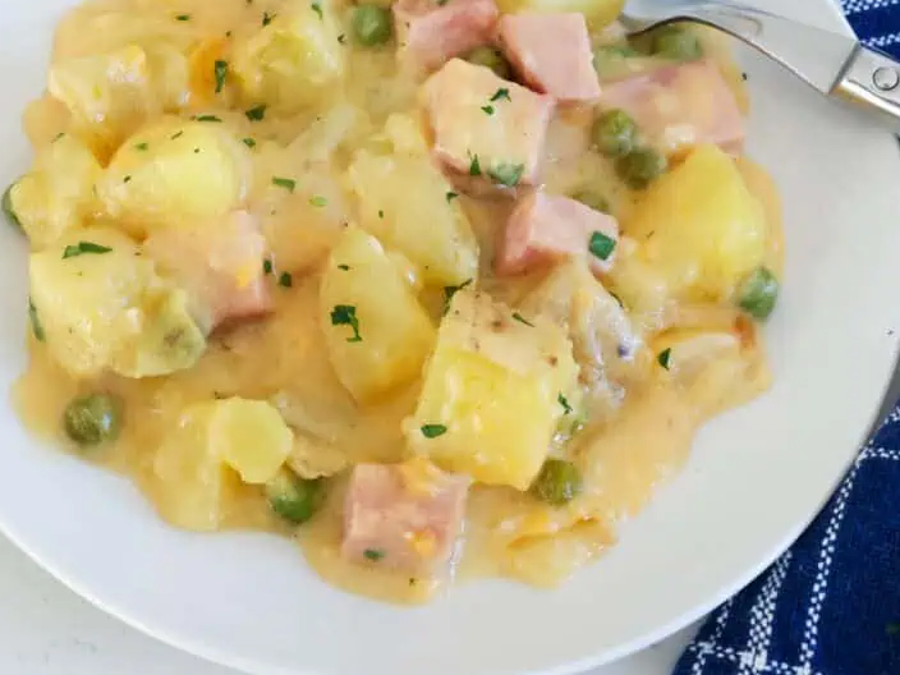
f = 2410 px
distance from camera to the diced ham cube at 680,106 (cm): 48
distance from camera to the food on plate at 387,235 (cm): 46
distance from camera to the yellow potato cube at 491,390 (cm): 43
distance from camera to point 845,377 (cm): 46
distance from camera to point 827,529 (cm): 45
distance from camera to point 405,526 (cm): 43
